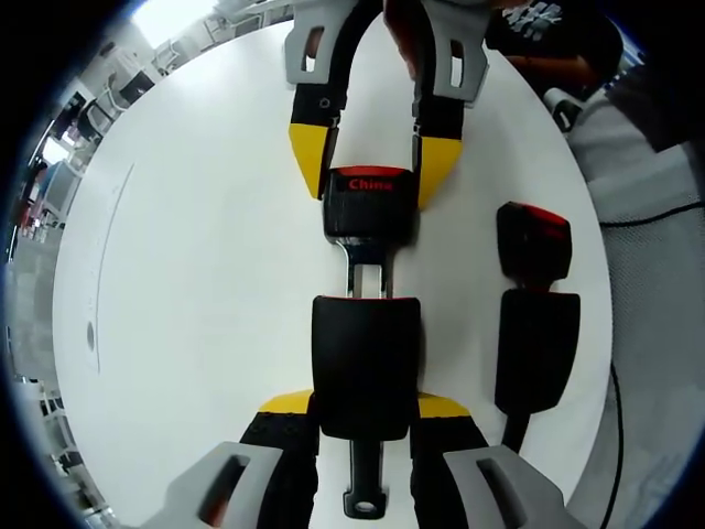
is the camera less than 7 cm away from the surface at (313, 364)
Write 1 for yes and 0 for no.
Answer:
0
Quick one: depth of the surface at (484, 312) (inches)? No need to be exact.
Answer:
5 in
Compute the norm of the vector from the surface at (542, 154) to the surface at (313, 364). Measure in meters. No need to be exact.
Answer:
0.25 m
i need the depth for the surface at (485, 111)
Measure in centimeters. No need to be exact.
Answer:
16 cm
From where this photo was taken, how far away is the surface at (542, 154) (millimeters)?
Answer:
147 mm
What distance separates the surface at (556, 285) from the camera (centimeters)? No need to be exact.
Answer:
13 cm
